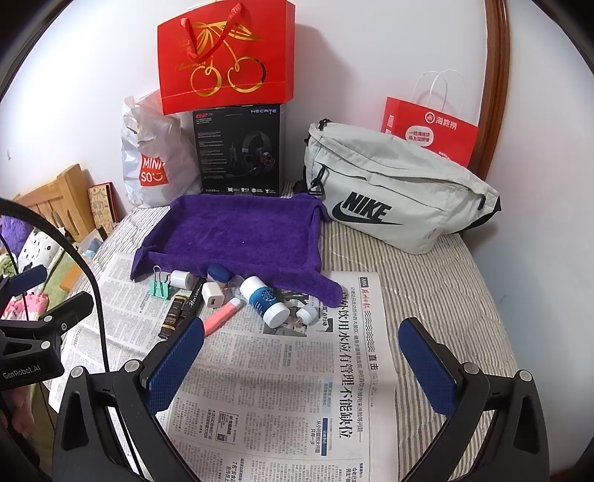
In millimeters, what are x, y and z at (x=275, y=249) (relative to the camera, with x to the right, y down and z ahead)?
(-49, -7, 413)

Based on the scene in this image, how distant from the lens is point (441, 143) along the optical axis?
415mm

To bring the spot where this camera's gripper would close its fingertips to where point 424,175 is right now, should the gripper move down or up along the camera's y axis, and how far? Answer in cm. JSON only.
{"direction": "up", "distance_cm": 17.3}

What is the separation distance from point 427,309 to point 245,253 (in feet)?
1.085

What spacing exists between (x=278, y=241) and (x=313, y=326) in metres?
0.182

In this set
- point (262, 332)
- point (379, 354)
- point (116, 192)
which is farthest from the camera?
point (116, 192)

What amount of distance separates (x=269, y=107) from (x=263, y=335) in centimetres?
43.2

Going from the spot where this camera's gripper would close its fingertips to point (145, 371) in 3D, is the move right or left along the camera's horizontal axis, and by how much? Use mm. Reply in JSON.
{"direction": "left", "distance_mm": 58}

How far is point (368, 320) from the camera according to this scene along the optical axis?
0.311 m

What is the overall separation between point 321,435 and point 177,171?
0.582 meters

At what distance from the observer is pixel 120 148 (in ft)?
1.775

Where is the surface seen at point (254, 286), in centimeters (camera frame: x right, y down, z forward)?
(-6.7, 4.5, 31.3)

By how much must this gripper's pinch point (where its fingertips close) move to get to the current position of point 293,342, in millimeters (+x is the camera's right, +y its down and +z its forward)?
(-13, 82, 159)

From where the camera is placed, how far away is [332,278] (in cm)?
36.9

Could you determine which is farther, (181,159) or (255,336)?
(181,159)

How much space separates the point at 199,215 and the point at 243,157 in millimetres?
171

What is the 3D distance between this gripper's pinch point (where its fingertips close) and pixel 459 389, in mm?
92

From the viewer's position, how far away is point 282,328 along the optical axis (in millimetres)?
304

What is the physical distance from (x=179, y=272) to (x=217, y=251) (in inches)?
3.57

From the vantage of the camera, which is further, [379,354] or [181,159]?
[181,159]

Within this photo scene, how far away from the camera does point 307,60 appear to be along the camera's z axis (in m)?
0.398

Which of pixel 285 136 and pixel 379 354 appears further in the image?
pixel 285 136

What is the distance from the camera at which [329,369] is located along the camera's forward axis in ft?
0.839

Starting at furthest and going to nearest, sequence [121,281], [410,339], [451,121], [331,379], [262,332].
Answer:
[451,121] → [121,281] → [262,332] → [331,379] → [410,339]

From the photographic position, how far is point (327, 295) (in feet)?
1.069

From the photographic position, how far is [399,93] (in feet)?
1.413

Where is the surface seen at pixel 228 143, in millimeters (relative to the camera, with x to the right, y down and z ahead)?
(-171, -253, 464)
